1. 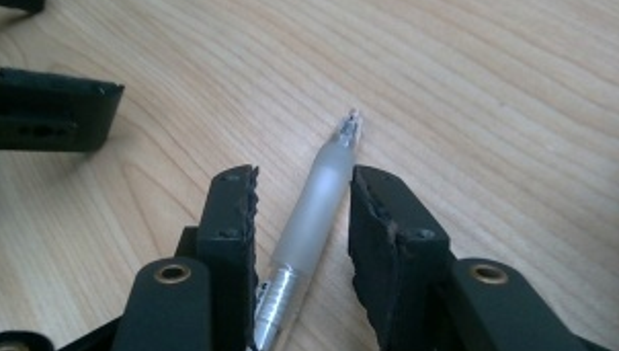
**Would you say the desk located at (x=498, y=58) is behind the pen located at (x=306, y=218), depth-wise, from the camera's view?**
Yes

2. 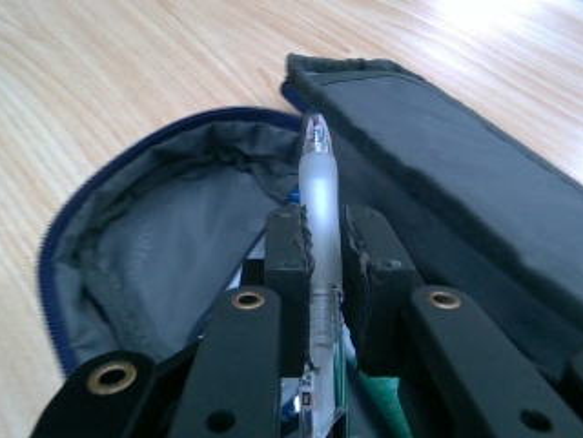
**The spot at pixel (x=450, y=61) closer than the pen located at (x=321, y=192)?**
No

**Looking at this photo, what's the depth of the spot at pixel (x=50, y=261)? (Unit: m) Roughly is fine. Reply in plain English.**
The depth of the spot at pixel (x=50, y=261) is 0.13 m.

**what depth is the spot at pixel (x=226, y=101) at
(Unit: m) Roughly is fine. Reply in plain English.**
The spot at pixel (x=226, y=101) is at a depth of 0.24 m.

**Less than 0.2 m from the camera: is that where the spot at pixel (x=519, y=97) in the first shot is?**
Yes

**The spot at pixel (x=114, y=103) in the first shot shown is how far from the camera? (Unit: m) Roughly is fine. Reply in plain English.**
The distance between the lens and the spot at pixel (x=114, y=103) in the first shot shown is 0.14 m.

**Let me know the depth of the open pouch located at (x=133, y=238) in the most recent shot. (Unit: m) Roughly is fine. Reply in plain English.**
The range from the camera to the open pouch located at (x=133, y=238) in the most recent shot is 0.16 m.

